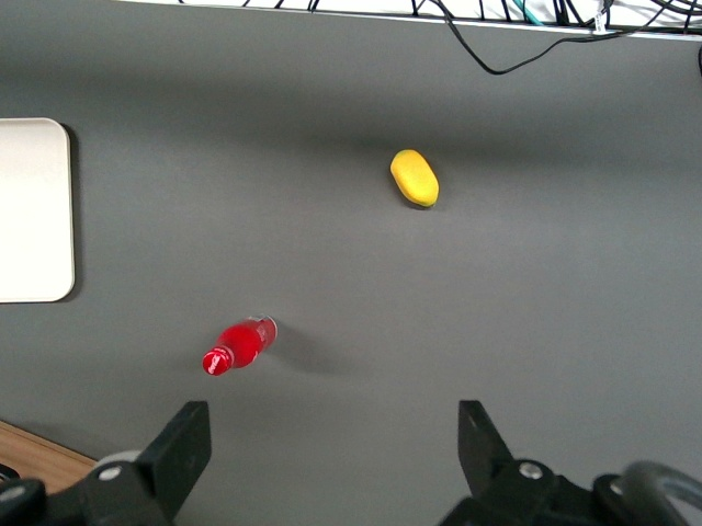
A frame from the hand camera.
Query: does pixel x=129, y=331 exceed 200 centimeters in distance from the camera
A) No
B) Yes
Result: A)
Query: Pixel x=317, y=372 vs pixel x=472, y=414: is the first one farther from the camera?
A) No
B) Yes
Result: B)
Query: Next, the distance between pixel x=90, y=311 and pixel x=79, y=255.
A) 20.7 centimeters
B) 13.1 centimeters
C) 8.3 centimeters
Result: C)
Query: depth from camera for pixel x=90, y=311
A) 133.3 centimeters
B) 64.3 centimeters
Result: B)
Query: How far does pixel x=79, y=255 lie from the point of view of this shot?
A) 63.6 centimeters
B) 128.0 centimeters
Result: A)
